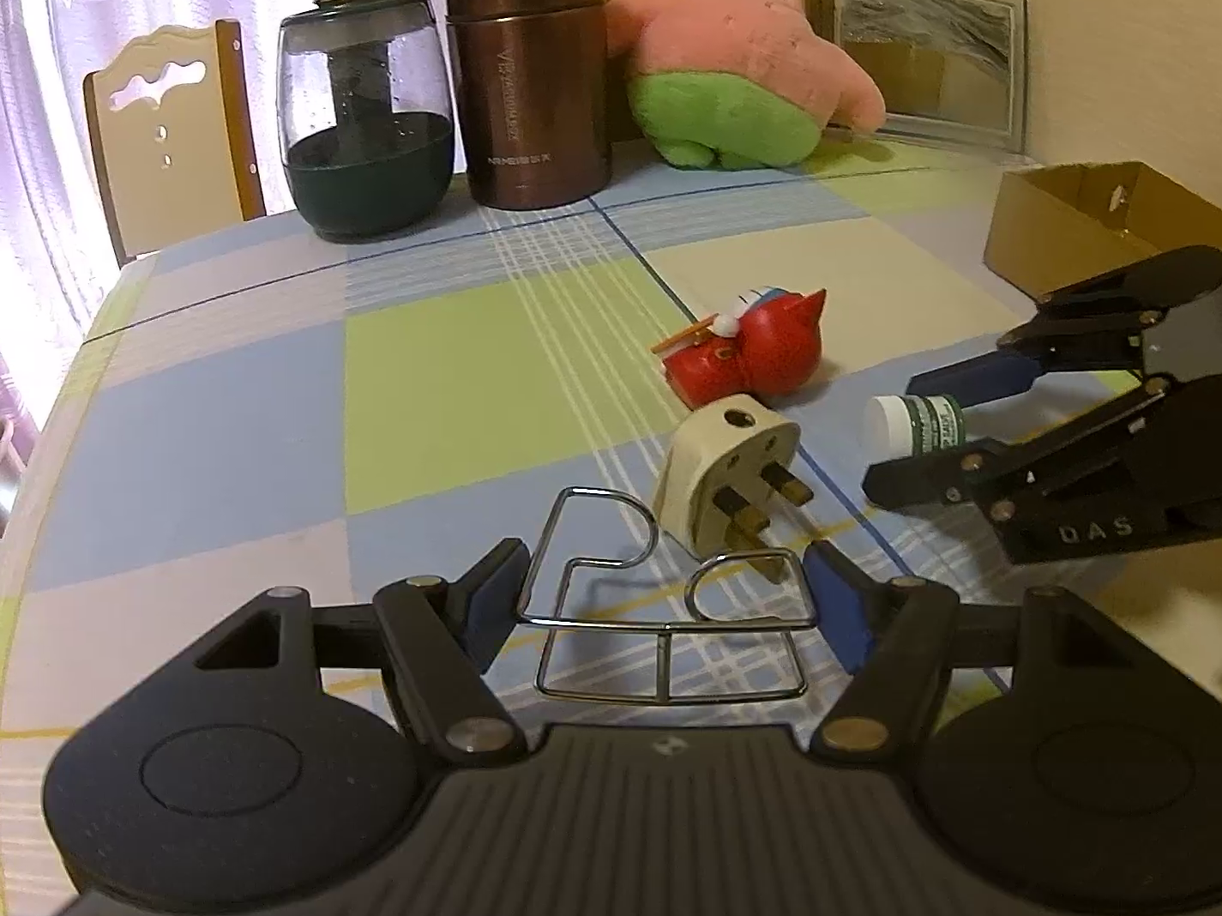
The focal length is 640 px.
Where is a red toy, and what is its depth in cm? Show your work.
Position in the image: (760, 348)
Edges: (662, 359), (820, 335)
Span in pixels = √((820 - 662)² + (359 - 335)²) = 160 px
Physical span ≈ 6.4 cm
Distance = focal length · physical span / span in pixels = 640 · 6.4 / 160 = 25.6 cm
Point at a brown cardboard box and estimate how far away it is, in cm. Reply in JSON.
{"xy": [1064, 224], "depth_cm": 29.7}
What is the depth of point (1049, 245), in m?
0.31
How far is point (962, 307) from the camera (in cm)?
33.0
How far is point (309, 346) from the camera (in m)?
0.30
